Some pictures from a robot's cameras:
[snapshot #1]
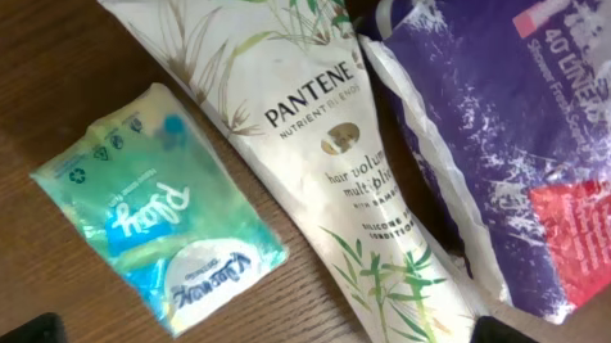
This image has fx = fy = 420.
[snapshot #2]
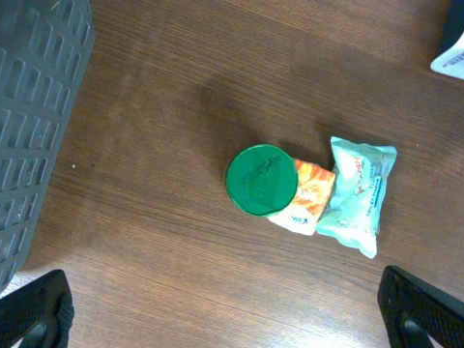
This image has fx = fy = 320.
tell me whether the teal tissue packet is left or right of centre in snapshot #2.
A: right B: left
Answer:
A
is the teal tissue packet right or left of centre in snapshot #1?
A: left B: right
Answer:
A
